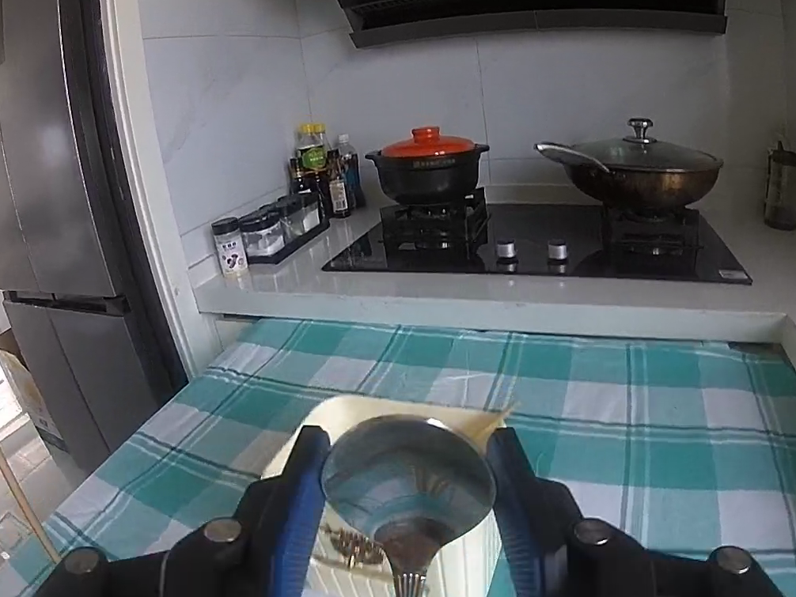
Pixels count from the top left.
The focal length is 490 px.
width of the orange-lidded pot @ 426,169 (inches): 8.6
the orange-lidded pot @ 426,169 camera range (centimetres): 88.7
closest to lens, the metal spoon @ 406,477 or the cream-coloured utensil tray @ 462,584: metal spoon
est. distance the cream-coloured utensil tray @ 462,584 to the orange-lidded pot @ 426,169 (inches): 29.3
